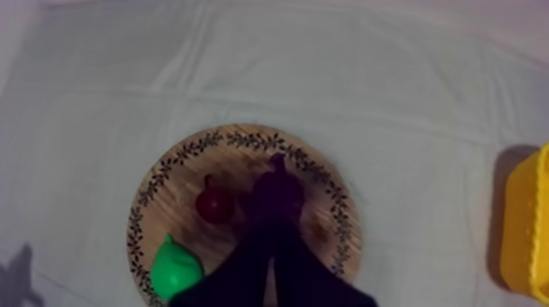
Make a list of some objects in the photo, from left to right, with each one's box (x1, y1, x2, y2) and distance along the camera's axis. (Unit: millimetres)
round wooden plate: [127, 124, 361, 307]; 409 mm
green toy fruit: [150, 234, 203, 300]; 336 mm
red toy cherry: [195, 175, 234, 224]; 360 mm
yellow plastic basket: [500, 145, 549, 305]; 280 mm

